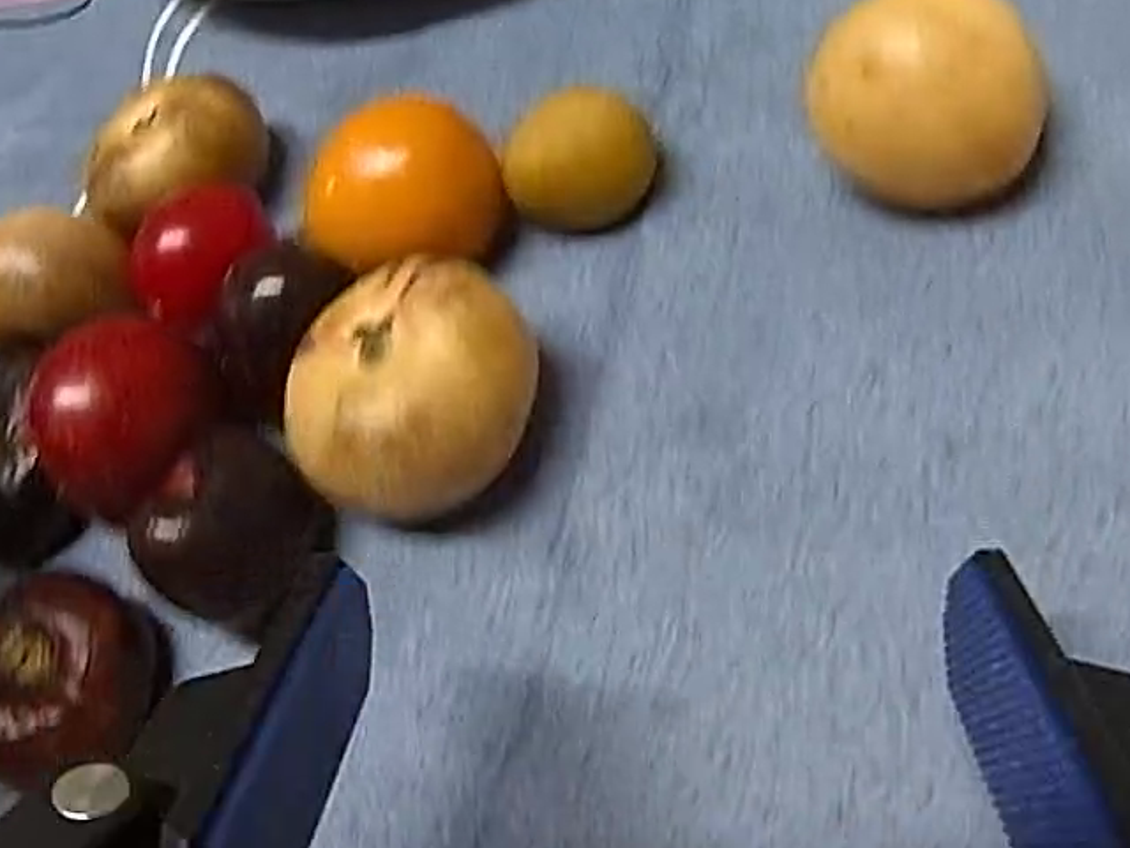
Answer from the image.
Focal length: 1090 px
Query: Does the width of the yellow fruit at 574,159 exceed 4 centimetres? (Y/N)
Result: N
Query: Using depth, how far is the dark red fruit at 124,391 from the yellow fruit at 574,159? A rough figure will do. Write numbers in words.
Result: Nine centimetres
